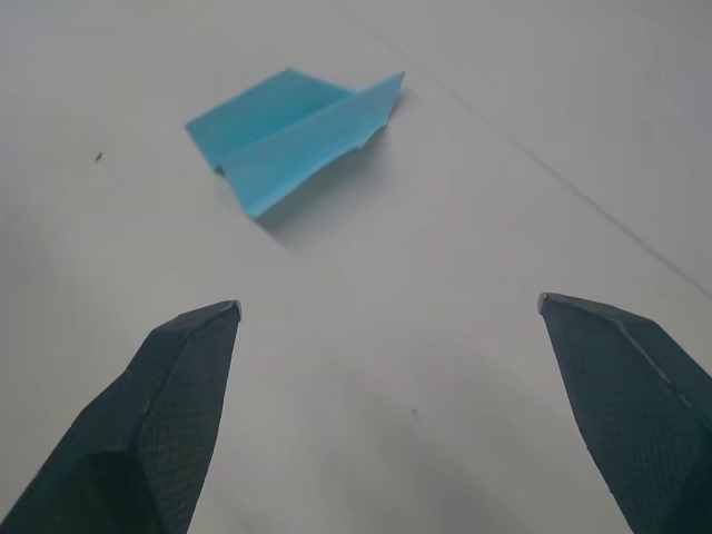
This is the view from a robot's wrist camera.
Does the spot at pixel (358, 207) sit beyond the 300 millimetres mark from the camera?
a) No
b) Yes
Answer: a
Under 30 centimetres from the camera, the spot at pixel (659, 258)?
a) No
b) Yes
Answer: b
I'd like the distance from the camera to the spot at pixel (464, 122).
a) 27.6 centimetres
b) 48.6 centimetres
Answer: a
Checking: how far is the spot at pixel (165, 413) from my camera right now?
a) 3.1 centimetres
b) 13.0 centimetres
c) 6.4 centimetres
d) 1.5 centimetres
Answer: c
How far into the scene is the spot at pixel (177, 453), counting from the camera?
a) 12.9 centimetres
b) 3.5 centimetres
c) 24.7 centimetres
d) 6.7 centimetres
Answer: d
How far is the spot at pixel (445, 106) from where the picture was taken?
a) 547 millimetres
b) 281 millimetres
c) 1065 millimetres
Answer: b
